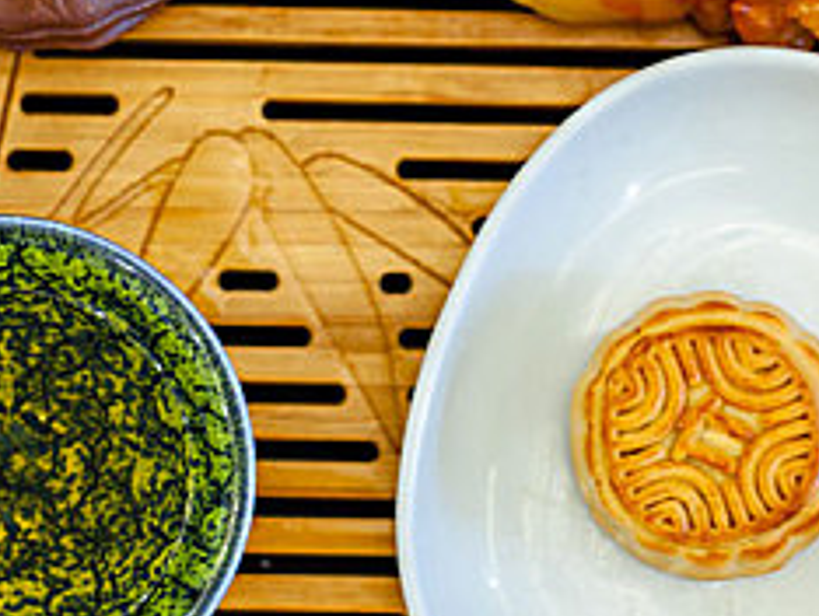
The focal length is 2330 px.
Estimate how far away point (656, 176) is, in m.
0.440
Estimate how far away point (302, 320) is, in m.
0.437
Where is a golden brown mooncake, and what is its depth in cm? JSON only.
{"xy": [712, 435], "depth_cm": 42.0}
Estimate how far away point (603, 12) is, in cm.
43.5
